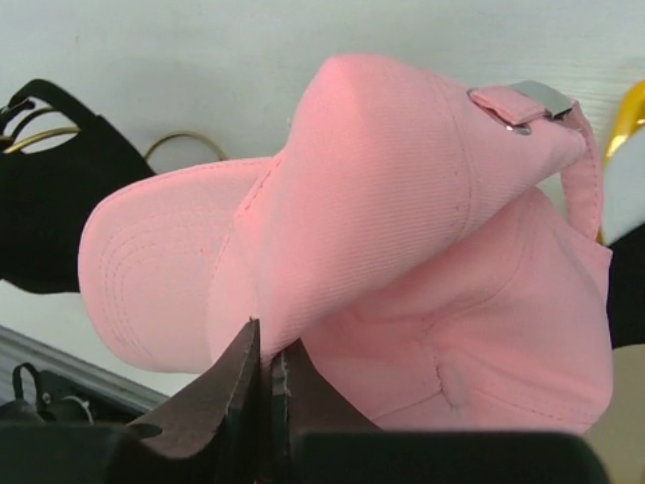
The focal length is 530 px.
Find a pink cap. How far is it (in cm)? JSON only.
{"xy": [397, 240], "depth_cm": 12.5}
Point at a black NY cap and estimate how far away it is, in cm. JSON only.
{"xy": [22, 205], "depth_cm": 37.0}
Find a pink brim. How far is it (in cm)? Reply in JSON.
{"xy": [153, 239], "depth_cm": 20.7}
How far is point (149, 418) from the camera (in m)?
0.080
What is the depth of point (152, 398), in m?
0.664
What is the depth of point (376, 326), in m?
0.163
